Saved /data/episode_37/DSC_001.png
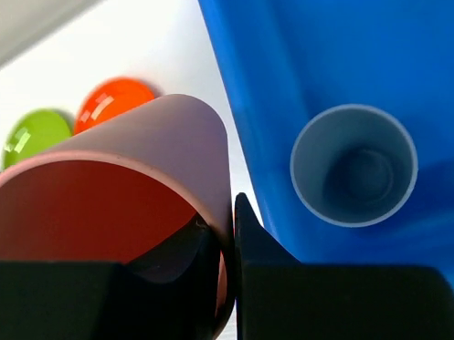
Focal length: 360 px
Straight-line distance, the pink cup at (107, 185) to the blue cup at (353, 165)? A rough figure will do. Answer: 27 cm
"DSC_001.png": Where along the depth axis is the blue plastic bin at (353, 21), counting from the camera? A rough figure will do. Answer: 38 cm
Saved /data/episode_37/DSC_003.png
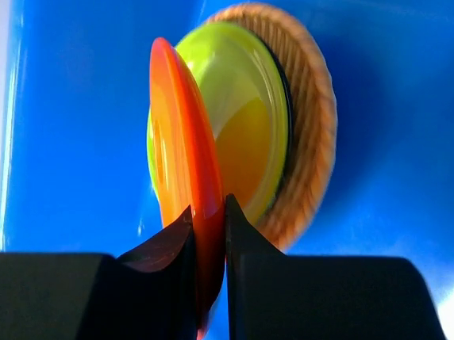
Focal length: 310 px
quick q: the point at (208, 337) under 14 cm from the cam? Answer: no
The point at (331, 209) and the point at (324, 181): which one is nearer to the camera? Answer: the point at (324, 181)
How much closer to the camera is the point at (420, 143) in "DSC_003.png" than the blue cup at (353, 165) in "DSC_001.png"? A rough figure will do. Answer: 21 cm
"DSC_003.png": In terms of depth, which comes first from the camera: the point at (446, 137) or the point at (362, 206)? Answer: the point at (446, 137)
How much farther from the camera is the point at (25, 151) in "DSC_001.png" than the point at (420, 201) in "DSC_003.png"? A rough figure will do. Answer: 42 cm
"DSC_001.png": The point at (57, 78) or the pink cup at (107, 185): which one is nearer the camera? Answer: the pink cup at (107, 185)
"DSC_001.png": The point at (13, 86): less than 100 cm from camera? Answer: yes
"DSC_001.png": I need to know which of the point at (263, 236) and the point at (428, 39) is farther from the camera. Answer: the point at (428, 39)
